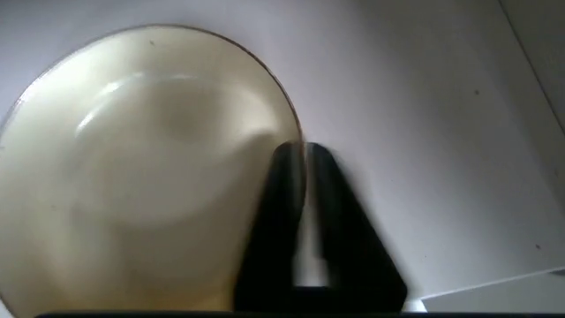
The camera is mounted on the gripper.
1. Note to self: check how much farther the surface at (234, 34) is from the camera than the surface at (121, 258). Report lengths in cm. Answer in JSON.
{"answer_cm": 2.6}
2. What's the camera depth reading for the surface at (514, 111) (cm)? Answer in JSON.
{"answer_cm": 14.4}
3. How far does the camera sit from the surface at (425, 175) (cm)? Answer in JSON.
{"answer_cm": 14.4}
